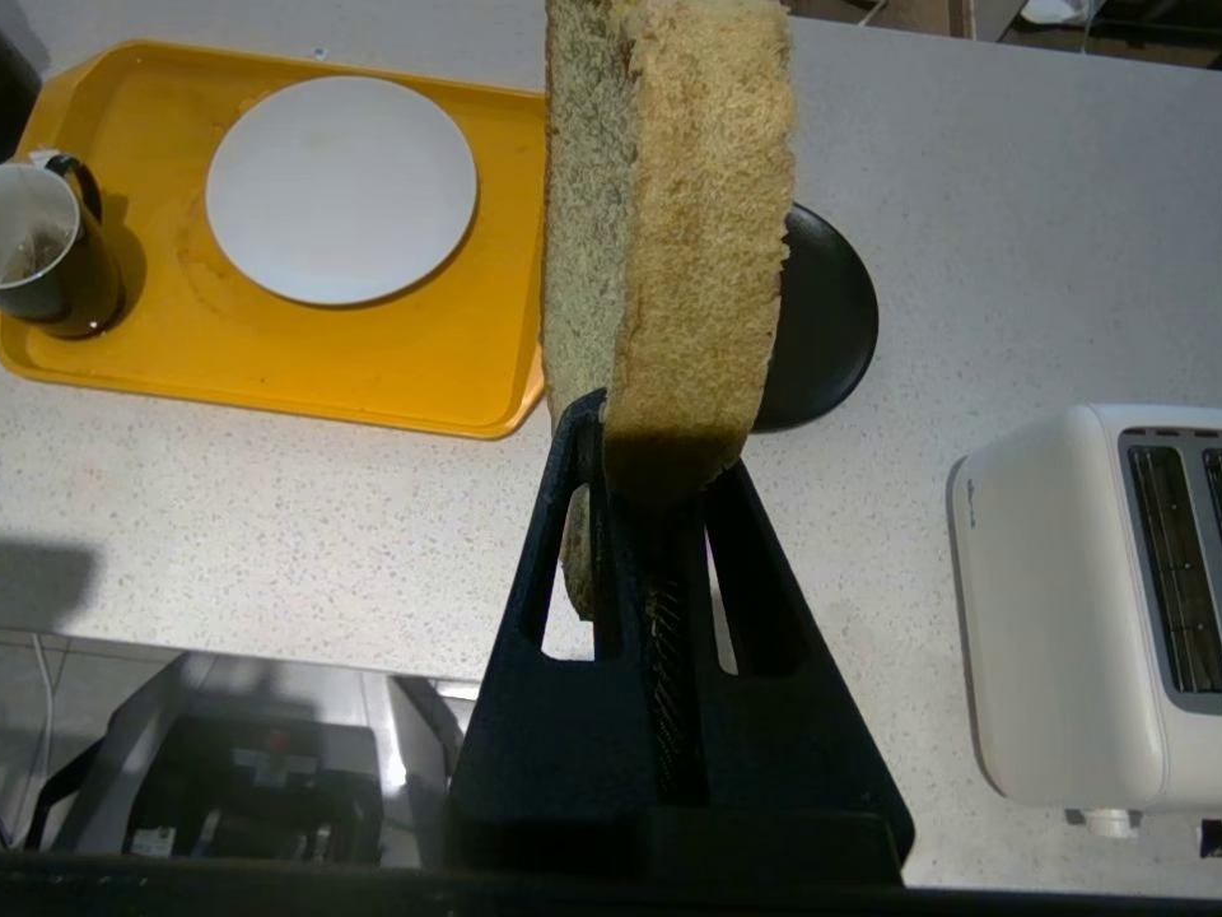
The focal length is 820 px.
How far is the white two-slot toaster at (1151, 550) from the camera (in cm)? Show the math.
Physical span ≈ 21.1 cm
Edge pixels: (1135, 405), (1180, 810)
Span in pixels = √((1180 − 1135)² + (810 − 405)²) = 407 px
Distance from the camera = focal length × physical span ÷ span in pixels = 820 × 21.1 ÷ 407 = 42.5 cm
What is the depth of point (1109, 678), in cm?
42.2
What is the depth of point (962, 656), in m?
0.571
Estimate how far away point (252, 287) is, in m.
0.622
